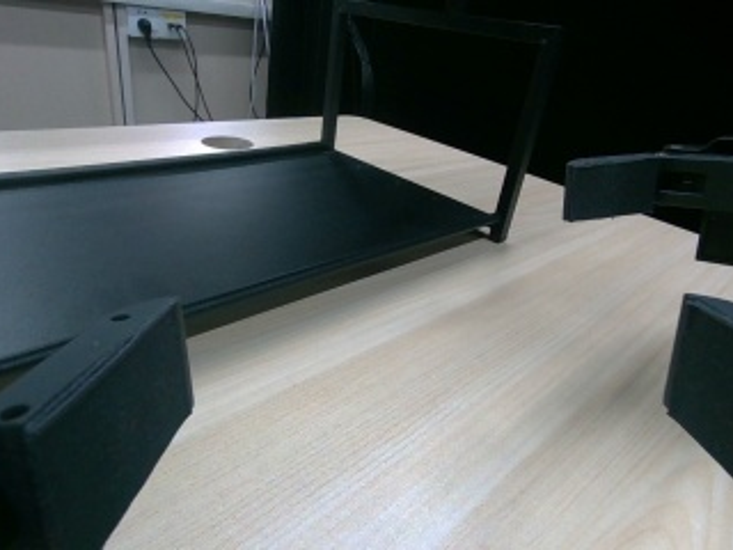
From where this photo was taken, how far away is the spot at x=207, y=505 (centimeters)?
15 centimeters
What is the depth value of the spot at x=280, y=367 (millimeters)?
214 millimeters
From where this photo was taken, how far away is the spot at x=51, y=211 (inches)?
12 inches
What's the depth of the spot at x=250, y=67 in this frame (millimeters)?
1698 millimeters
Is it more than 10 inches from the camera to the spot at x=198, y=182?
yep
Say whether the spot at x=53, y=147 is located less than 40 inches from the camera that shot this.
yep
